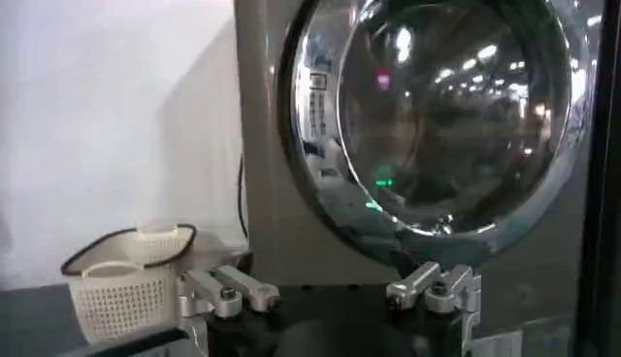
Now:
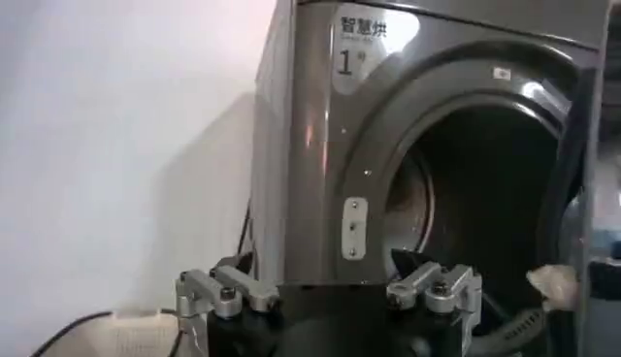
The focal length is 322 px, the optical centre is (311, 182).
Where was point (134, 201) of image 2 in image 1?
[141, 134]
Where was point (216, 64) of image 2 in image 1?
out of view
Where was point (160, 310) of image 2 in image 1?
[177, 226]
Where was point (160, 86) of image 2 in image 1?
[146, 22]
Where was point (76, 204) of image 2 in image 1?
[91, 140]
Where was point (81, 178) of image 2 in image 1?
[91, 117]
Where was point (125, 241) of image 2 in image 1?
[139, 170]
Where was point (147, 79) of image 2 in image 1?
[133, 15]
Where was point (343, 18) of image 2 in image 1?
out of view
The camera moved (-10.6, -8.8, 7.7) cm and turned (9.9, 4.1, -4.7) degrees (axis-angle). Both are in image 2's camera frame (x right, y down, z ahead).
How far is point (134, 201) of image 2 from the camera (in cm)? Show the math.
In image 1: (141, 134)
Lens distortion: small
Without the rotation = (141, 134) rotated by (-9.9, -4.1, 4.7) degrees = (116, 174)
Shift in y = 174 - 201 = -27 px
Pixels from centre = 174 - 182 = -8 px
Depth = (focal length * move down - pixels from centre * move ahead) / shift = (322 * (-8.8) - (-8) * 7.7) / (-27) = (-2833.6 - (-61.6)) / (-27) = -2772 / (-27) = 102.7 cm
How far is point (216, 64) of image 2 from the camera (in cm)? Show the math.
In image 1: out of view, so can't triangulate
Depth by eye ≈ 108.2 cm
